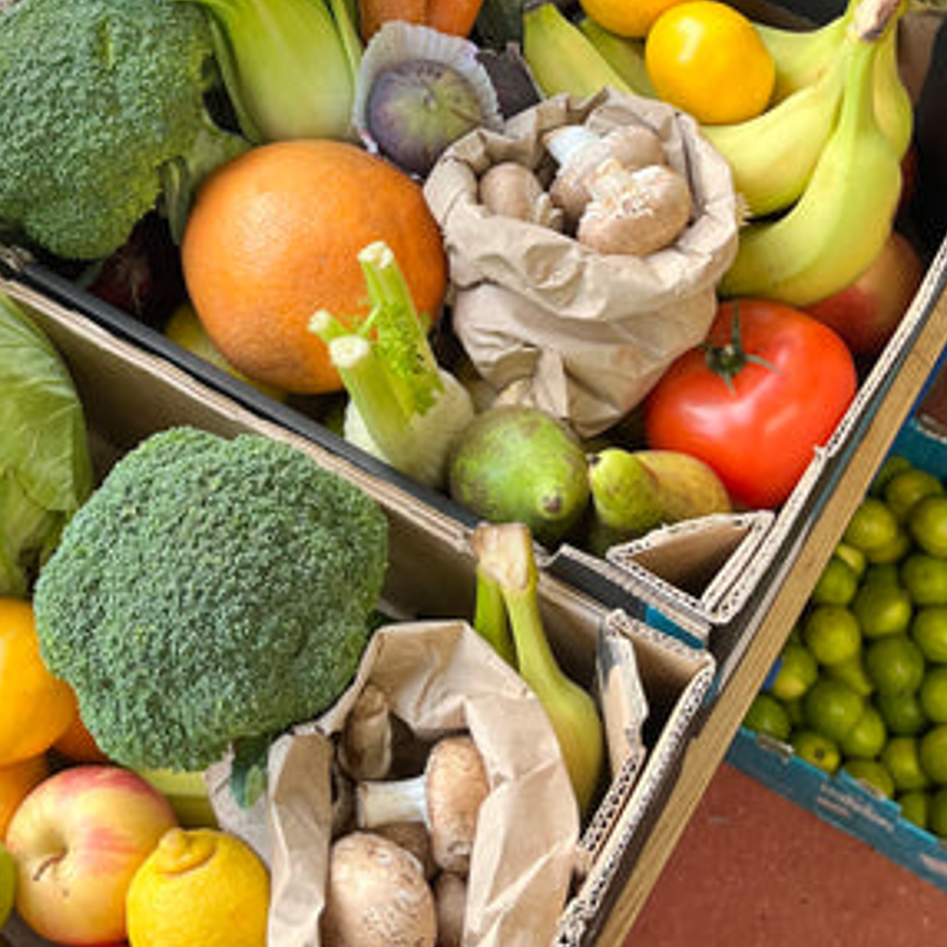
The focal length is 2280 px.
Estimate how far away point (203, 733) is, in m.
0.786
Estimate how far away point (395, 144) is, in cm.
95.9
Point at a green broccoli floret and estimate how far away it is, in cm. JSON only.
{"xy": [210, 597], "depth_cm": 78.1}
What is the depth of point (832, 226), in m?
0.959
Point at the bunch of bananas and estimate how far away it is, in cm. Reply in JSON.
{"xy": [796, 140], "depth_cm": 97.1}
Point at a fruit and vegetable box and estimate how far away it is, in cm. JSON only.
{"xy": [564, 289], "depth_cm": 89.9}
